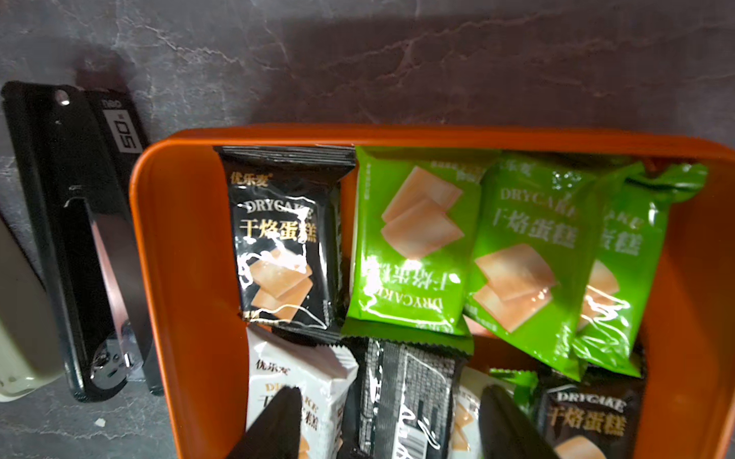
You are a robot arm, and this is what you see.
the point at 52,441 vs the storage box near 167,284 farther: point at 52,441
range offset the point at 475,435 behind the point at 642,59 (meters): 0.031
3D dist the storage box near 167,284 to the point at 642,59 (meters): 0.193
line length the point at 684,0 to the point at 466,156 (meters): 0.094
